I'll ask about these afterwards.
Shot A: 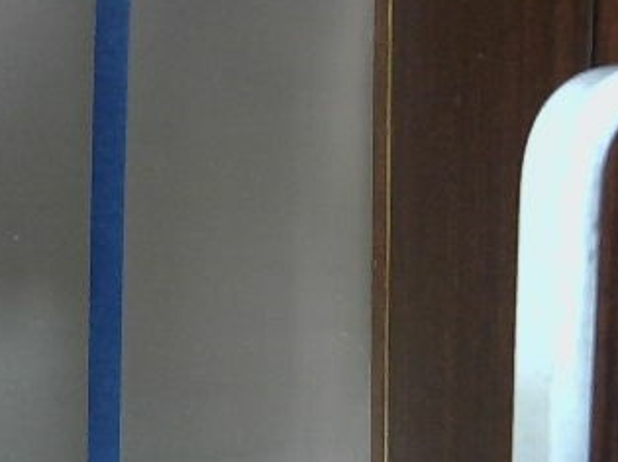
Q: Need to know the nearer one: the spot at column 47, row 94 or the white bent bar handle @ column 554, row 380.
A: the white bent bar handle @ column 554, row 380
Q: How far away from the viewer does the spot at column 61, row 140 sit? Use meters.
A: 0.269 m
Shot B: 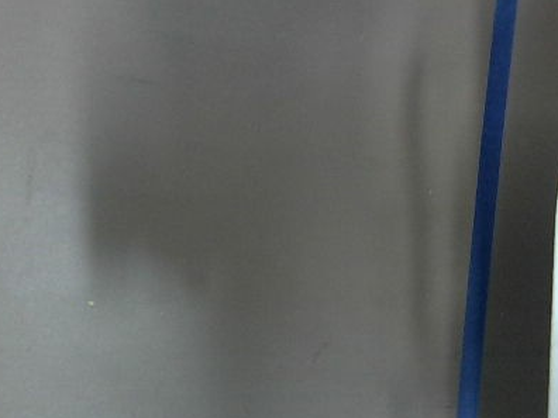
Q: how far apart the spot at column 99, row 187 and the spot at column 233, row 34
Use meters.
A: 0.076 m
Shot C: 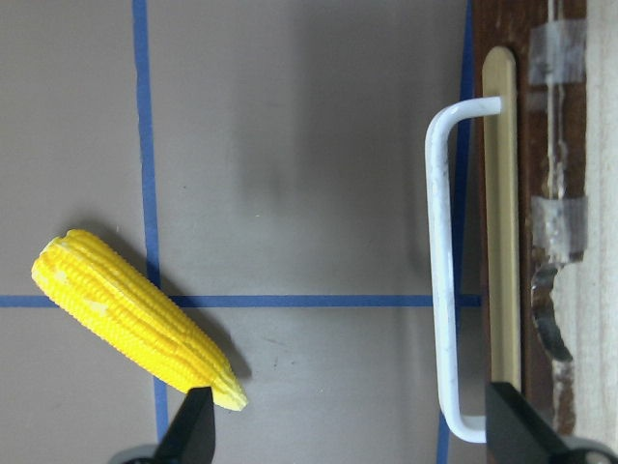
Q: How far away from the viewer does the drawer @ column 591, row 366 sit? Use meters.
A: 0.185 m
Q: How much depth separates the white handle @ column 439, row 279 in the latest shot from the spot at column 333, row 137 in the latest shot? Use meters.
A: 0.130 m
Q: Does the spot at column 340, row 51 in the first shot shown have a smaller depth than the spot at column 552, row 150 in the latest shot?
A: no
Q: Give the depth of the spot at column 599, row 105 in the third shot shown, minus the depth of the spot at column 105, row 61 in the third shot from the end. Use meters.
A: -0.115 m
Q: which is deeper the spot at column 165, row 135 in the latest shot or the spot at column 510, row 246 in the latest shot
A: the spot at column 165, row 135 in the latest shot
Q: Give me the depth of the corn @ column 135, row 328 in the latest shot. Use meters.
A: 0.313 m
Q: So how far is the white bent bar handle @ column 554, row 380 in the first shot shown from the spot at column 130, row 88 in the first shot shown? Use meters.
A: 0.170 m
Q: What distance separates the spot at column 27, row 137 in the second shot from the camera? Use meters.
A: 0.241 m
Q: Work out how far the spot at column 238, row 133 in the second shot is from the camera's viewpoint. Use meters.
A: 0.255 m
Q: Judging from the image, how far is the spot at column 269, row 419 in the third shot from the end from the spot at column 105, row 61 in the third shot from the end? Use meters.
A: 0.126 m
